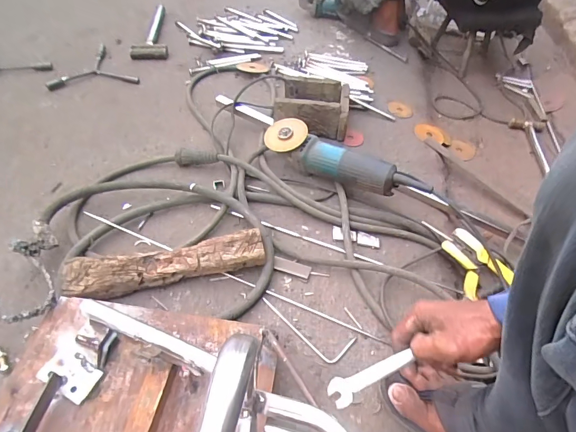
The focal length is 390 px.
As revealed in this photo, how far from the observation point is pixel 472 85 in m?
1.179

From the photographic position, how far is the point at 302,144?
0.732 m

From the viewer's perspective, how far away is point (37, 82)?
970 millimetres

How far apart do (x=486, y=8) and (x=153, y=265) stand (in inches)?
40.90

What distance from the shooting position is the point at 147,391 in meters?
0.427

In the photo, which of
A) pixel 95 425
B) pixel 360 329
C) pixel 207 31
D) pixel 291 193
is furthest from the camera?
pixel 207 31

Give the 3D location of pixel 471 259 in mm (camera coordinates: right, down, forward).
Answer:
(293, 70, 622)

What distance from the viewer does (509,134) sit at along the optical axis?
3.337 ft

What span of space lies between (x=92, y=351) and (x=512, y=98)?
1.209 metres

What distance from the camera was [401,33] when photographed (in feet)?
4.030

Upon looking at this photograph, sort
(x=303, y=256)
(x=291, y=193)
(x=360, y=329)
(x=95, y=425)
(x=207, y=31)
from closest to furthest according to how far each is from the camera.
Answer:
(x=95, y=425)
(x=360, y=329)
(x=303, y=256)
(x=291, y=193)
(x=207, y=31)

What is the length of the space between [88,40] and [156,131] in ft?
1.666

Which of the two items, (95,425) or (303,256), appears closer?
(95,425)

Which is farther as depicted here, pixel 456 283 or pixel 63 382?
pixel 456 283

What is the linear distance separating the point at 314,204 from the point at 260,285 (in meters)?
0.195

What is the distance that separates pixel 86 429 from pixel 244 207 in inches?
14.60

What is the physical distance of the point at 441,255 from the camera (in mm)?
679

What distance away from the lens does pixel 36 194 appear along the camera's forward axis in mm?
712

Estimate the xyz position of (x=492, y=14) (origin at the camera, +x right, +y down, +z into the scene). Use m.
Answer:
(0.543, -0.534, 1.031)

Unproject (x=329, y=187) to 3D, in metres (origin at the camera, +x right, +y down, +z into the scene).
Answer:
(0.080, -0.056, 0.754)

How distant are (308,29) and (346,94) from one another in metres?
0.490

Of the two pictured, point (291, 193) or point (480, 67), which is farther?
point (480, 67)

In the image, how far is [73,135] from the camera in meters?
0.831
